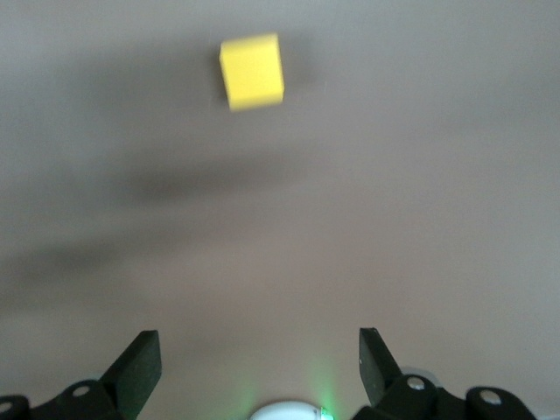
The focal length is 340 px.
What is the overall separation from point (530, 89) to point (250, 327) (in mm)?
479

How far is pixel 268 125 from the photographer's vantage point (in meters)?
0.372

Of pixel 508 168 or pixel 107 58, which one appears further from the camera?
pixel 508 168

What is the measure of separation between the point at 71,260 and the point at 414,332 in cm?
52.9

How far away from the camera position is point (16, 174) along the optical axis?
38.1 cm

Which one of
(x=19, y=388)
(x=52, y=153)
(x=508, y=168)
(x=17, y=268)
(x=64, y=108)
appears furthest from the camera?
(x=19, y=388)

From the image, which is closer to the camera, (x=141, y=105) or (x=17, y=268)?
(x=141, y=105)

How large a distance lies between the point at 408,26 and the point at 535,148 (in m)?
0.223

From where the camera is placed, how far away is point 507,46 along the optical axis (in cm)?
34.6

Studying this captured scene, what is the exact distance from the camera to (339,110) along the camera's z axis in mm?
369

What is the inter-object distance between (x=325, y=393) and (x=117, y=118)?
578 millimetres

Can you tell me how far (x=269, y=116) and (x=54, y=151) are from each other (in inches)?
9.46

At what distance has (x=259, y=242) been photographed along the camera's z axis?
17.69 inches

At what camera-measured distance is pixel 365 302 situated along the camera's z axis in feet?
1.695

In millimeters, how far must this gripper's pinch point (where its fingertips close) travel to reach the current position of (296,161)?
261

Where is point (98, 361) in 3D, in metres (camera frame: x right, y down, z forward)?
(-0.300, 0.245, 0.547)

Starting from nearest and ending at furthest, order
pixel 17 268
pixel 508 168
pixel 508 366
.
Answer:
pixel 508 168 < pixel 17 268 < pixel 508 366

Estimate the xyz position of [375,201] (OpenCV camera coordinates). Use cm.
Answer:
(11.9, -1.2, 42.9)

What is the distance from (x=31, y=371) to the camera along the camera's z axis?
1.796ft

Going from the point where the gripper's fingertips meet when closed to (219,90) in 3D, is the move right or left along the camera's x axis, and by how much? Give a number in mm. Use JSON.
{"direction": "left", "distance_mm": 55}

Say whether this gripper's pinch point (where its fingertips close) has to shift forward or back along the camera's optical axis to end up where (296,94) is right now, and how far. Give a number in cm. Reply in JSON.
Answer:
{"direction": "forward", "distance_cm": 19.4}

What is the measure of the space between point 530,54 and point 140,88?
407 mm

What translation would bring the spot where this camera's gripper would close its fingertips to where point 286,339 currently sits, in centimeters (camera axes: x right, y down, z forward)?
(1.8, 14.7, 38.3)

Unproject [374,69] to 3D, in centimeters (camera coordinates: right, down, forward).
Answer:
(9.5, -14.7, 35.0)

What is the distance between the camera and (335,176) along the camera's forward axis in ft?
1.338

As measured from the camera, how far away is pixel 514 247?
1.576 feet
